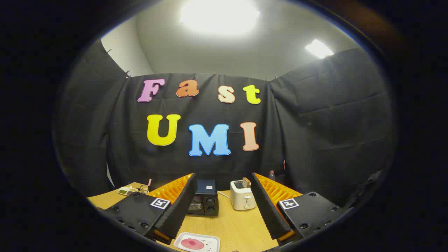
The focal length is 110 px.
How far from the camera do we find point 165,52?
59.00 inches

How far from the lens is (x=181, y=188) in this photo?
94 millimetres

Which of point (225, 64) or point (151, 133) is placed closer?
point (151, 133)

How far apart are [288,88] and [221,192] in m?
1.197

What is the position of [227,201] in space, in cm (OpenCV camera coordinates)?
(0.3, 54.1, 56.6)

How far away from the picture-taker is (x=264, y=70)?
1898 mm

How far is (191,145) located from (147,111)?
0.562 meters

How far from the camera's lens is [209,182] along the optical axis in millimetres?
557

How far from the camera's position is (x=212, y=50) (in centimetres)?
157.6

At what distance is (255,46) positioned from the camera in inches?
56.63

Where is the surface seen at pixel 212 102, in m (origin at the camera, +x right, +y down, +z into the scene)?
(-0.140, -0.264, 1.002)

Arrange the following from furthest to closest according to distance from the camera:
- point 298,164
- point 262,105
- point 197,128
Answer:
point 262,105, point 197,128, point 298,164

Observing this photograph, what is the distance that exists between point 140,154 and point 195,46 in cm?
213.5

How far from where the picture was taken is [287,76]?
908mm

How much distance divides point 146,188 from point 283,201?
0.973m

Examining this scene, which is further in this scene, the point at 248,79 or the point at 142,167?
the point at 248,79

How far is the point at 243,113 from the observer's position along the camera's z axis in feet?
3.409
